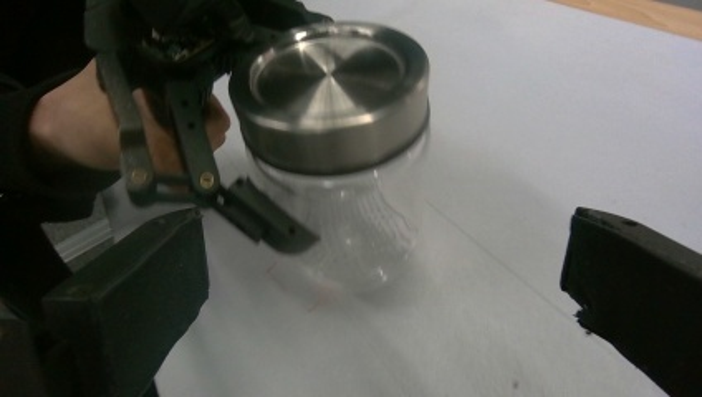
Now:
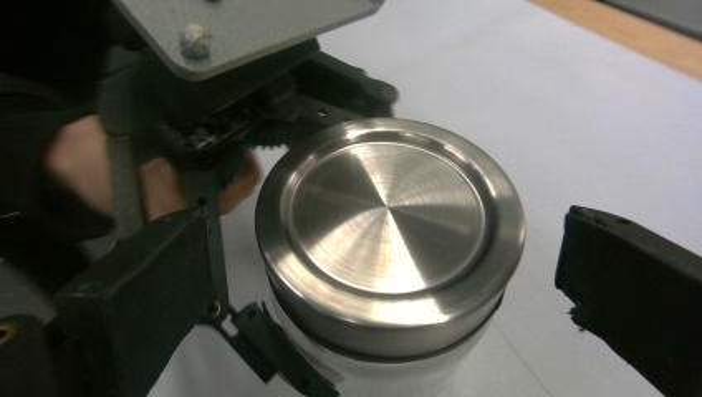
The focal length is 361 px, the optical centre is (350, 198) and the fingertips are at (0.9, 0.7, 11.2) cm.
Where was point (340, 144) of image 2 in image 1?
[290, 43]
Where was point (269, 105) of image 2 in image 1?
[227, 26]
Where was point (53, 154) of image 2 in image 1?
[35, 123]
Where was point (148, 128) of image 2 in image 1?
[131, 49]
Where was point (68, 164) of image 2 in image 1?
[51, 128]
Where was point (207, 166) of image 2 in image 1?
[186, 78]
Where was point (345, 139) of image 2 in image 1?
[293, 40]
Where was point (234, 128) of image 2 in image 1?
[202, 44]
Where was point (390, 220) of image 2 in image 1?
[333, 82]
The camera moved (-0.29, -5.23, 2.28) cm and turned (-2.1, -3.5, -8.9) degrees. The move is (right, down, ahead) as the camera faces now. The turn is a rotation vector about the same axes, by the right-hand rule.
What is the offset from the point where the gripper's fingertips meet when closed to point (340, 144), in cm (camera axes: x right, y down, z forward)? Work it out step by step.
Match in image 1: (290, 43)
Lens distortion: small
Without the rotation = (290, 43) rotated by (2.1, 3.5, 8.9) degrees = (337, 22)
Disparity in y = 22 - 144 = -122 px
Pixels from centre = 22 - 198 = -176 px
Depth = (focal length * move down - pixels from centre * move ahead) / disparity = (361 * (-5.23) - (-176) * 2.28) / (-122) = (-1888.03 - (-401.28)) / (-122) = -1486.75 / (-122) = 12.2 cm
Right of the camera = (x - centre x) * depth / focal length = (340 - 350) * 12.2 / 361 = -0.3 cm
Down from the camera = (y - centre y) * depth / focal length = (144 - 198) * 12.2 / 361 = -1.8 cm
Offset = (right, down, depth) - fingertips = (-0.3, -1.8, 12.2) - (0.9, 0.7, 11.2) = (-1.2, -2.5, 1.0) cm
Between the fingers? no
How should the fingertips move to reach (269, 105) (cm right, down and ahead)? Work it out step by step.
Match in image 1: (227, 26)
Lens distortion: small
Without the rotation = (227, 26) rotated by (2.1, 3.5, 8.9) degrees = (278, -3)
Disparity in y = -3 - 105 = -108 px
Pixels from centre = -3 - 198 = -201 px
Depth = (focal length * move down - pixels from centre * move ahead) / disparity = (361 * (-5.23) - (-201) * 2.28) / (-108) = (-1888.03 - (-458.28)) / (-108) = -1429.75 / (-108) = 13.2 cm
Right of the camera = (x - centre x) * depth / focal length = (269 - 350) * 13.2 / 361 = -3.0 cm
Down from the camera = (y - centre y) * depth / focal length = (105 - 198) * 13.2 / 361 = -3.4 cm
Offset = (right, down, depth) - fingertips = (-3.0, -3.4, 13.2) - (0.9, 0.7, 11.2) = (-3.9, -4.1, 2.0) cm
Between the fingers? no
